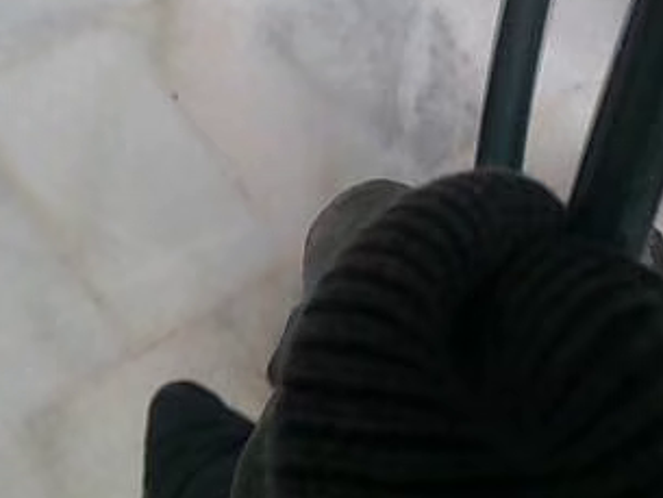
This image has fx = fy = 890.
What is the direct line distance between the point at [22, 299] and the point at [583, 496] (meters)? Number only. 0.70
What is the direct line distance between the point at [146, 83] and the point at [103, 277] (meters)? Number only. 0.16
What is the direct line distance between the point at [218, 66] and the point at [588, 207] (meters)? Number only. 0.68
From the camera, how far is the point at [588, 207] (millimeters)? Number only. 68
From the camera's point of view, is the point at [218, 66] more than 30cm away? Yes
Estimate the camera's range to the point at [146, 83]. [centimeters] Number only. 72
